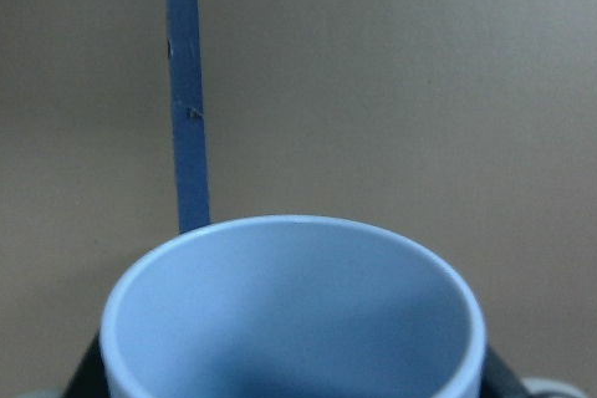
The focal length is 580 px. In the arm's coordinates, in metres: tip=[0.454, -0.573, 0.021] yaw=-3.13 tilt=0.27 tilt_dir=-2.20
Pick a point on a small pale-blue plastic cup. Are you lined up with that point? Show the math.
Small pale-blue plastic cup: pixel (268, 320)
Spot straight below the gripper: (278, 335)
Error right in the picture: about -0.007 m
Error up in the picture: about 0.008 m
Picture right, in the arm's axes = (cos(yaw), sin(yaw)) = (cos(-3.13), sin(-3.13)) = (-1.000, -0.012)
Picture up, in the arm's axes = (-sin(yaw), cos(yaw)) = (0.012, -1.000)
Move = error right * picture right + error up * picture up = -0.007 * (-1.000, -0.012) + 0.008 * (0.012, -1.000) = (0.007, -0.008) m
Goal = tip + move = (0.454, -0.573) + (0.007, -0.008) = (0.461, -0.581) m
Distance to move = sqrt(0.007^2 + (-0.008)^2) = 0.011 m
Lined up (within 0.02 m)? 0.011 < 0.02, so yes
